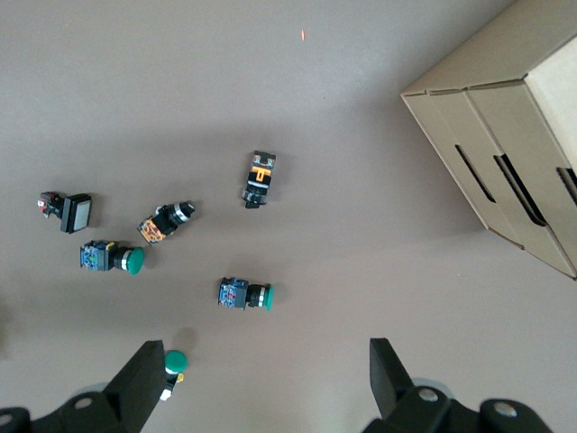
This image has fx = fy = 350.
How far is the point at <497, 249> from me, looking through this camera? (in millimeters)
I'd say 528 mm.
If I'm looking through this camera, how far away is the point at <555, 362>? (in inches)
Roughly 23.4 in.
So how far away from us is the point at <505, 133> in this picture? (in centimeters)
It's about 28.6 cm away.
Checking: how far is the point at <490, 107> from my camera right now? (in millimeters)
Roughly 279 mm from the viewpoint.
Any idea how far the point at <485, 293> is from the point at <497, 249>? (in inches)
Looks like 3.0 in.
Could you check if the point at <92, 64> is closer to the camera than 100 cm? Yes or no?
Yes
